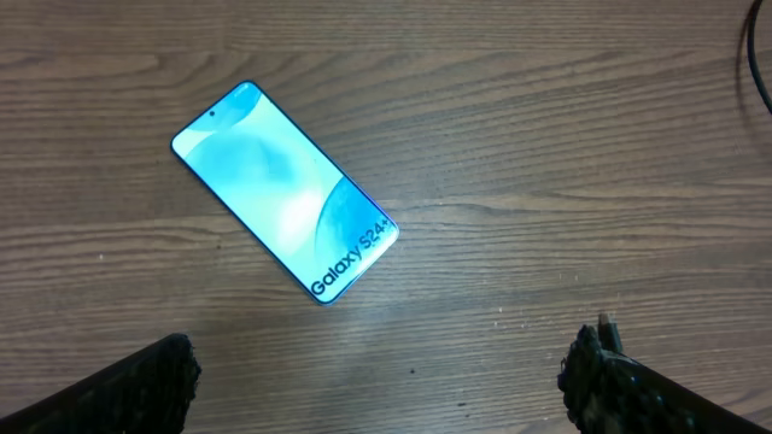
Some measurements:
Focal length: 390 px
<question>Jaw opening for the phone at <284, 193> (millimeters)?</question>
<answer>72 millimeters.</answer>
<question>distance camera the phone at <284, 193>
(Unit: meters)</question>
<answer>0.267 meters.</answer>
